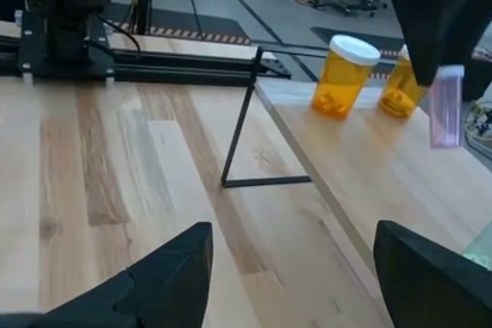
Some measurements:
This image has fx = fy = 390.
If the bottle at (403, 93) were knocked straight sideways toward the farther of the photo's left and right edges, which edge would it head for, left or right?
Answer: left
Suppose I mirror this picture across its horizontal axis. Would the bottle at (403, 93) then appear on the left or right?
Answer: right
